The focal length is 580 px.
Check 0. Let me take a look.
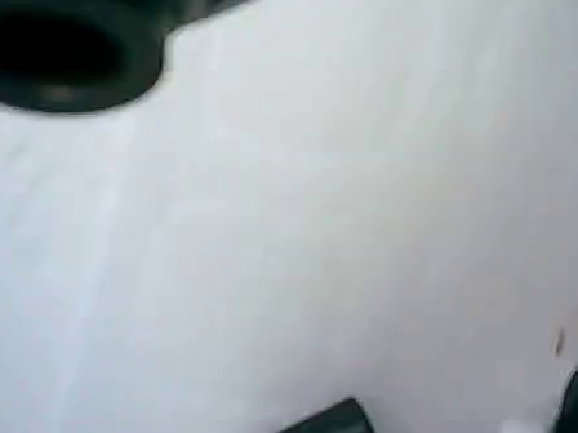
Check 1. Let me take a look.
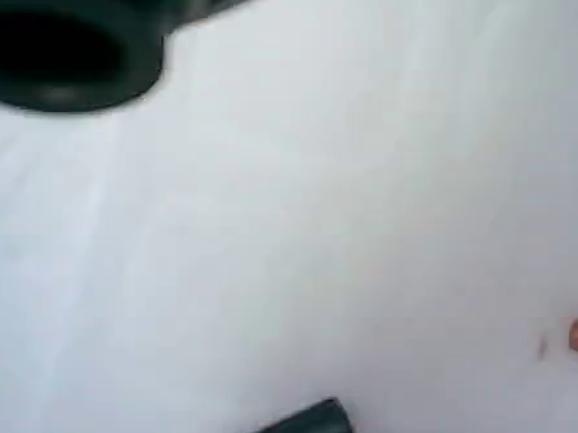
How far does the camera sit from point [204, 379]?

The estimated depth of point [204, 379] from the camera is 30.7 centimetres.

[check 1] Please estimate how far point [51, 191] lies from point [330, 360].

The 3D distance between point [51, 191] and point [330, 360] comes to 17.3 centimetres.

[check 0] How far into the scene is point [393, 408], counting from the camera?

The image puts point [393, 408] at a depth of 30.6 centimetres.

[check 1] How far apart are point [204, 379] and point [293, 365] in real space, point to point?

The 3D distance between point [204, 379] and point [293, 365] comes to 4.6 centimetres.

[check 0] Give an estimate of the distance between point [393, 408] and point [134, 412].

The distance from point [393, 408] to point [134, 412] is 13.1 centimetres.

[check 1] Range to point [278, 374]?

The range from the camera to point [278, 374] is 30.8 centimetres.

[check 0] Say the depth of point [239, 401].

Point [239, 401] sits 30.6 centimetres from the camera.

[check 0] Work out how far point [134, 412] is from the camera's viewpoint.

The distance between the camera and point [134, 412] comes out to 30.4 centimetres.

